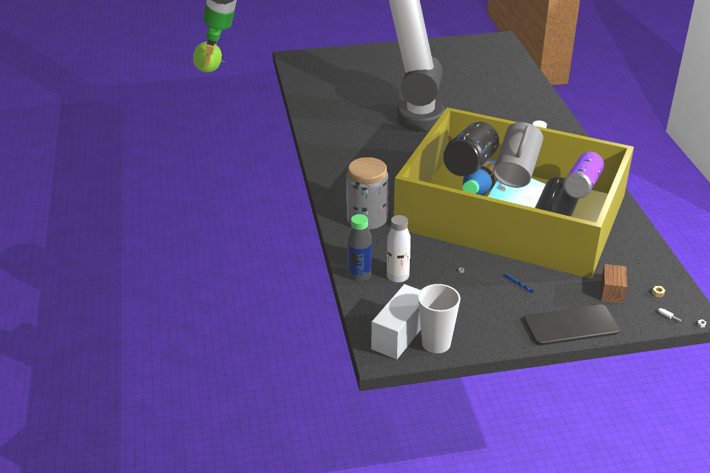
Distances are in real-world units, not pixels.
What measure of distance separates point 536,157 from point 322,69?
0.754 m

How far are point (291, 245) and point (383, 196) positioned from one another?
3.752 feet

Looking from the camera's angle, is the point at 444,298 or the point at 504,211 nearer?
the point at 444,298

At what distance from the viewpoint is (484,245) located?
1.887 metres

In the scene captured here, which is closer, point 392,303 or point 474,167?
point 392,303

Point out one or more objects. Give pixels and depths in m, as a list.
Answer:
- jar (367, 191): 1.888 m
- cup (438, 316): 1.606 m

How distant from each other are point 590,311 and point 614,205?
0.256 metres

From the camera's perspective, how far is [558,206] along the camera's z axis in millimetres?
1880

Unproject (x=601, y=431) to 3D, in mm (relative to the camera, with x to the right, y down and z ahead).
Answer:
(611, 483, 2416)

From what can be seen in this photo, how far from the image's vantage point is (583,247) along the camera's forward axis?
1794mm

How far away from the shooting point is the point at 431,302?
1667 mm

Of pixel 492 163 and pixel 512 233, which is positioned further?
pixel 492 163

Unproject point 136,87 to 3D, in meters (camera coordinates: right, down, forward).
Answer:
(-0.861, -0.587, 3.841)

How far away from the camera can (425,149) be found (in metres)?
1.991

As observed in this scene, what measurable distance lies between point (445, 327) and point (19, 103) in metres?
2.641

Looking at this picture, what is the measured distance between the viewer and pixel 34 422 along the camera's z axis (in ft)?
8.025

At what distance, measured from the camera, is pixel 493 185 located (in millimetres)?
1998

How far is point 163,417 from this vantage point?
96.79 inches
